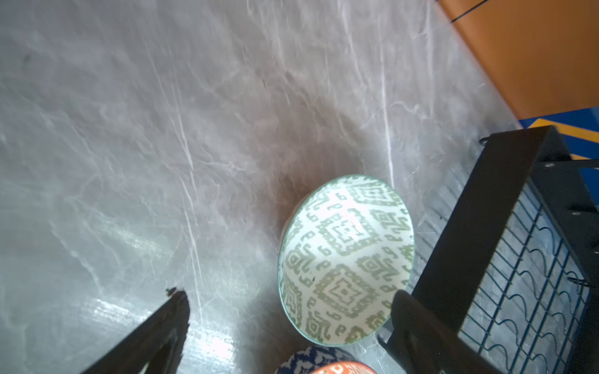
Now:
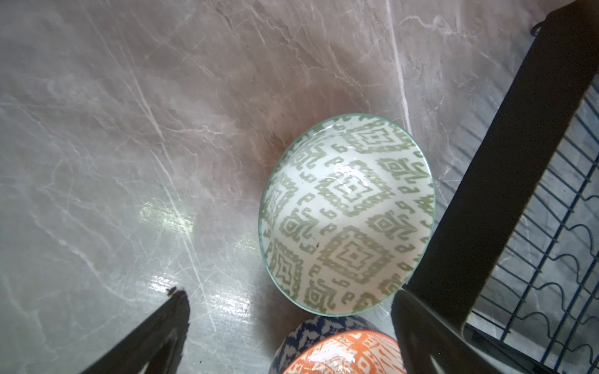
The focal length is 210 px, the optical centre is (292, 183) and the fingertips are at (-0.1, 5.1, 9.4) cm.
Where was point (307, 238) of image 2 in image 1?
[305, 272]
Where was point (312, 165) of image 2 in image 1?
[317, 207]
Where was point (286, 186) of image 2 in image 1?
[295, 223]
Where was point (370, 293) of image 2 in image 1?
[359, 326]
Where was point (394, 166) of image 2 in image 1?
[384, 217]
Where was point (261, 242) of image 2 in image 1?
[278, 271]
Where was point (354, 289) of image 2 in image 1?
[345, 322]
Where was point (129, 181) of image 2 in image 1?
[154, 202]
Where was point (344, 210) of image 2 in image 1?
[338, 249]
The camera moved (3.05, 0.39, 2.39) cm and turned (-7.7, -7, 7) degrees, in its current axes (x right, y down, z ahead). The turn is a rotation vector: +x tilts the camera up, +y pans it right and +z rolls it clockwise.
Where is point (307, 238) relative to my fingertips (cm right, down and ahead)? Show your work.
Same point in image 1: (305, 272)
Lens distortion: small
Corrected for the turn = (305, 272) rotated by (7.7, 7, -7) degrees = (339, 238)
Disparity in x = 339 - 307 = 32 px
Pixels from centre = 339 - 292 = 47 px
Depth = (focal length * move right - pixels from centre * move ahead) / disparity = (210 * 3.05 - 47 * 2.39) / 32 = (640.5 - 112.33) / 32 = 528.17 / 32 = 16.5 cm
Right of the camera ≈ 1.2 cm
Down from the camera ≈ 4.1 cm
From the fingertips = (right, down, depth) - fingertips = (1.2, 4.1, 16.5) - (-0.1, 5.1, 9.4) = (1.3, -1.0, 7.1) cm
Between the fingers? no
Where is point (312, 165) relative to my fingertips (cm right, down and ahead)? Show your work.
Same point in image 1: (317, 207)
Lens distortion: small
Corrected for the turn = (317, 207) rotated by (7.7, 7, -7) degrees = (344, 174)
Disparity in x = 344 - 312 = 32 px
Pixels from centre = 344 - 292 = 52 px
Depth = (focal length * move right - pixels from centre * move ahead) / disparity = (210 * 3.05 - 52 * 2.39) / 32 = (640.5 - 124.28) / 32 = 516.22 / 32 = 16.1 cm
Right of the camera = (x - centre x) * depth / focal length = (312 - 292) * 16.1 / 210 = 1.5 cm
Down from the camera = (y - centre y) * depth / focal length = (165 - 183) * 16.1 / 210 = -1.4 cm
From the fingertips = (right, down, depth) - fingertips = (1.5, -1.4, 16.1) - (-0.1, 5.1, 9.4) = (1.6, -6.5, 6.7) cm
Between the fingers? no
